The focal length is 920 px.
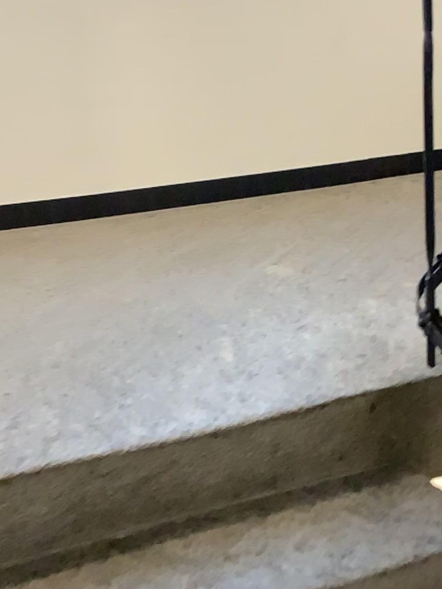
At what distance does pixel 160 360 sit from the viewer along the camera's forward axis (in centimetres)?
185

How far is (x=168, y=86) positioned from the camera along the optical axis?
365 cm

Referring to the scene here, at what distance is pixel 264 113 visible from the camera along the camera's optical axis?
3.82 meters

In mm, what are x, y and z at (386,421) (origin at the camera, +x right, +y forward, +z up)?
(295, 1627, -227)

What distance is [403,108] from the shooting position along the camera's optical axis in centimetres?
399

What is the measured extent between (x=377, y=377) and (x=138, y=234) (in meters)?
1.72

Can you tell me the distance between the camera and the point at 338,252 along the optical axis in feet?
8.81

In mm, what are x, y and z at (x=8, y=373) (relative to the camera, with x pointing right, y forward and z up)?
(-422, 1847, -158)

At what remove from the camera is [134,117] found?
3.62m

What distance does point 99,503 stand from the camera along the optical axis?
4.78 feet

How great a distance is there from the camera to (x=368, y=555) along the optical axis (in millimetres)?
1344

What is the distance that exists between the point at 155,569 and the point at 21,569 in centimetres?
22

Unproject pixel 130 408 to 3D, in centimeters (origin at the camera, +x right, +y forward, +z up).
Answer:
(-16, 161, -20)

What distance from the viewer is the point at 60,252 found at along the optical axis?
120 inches
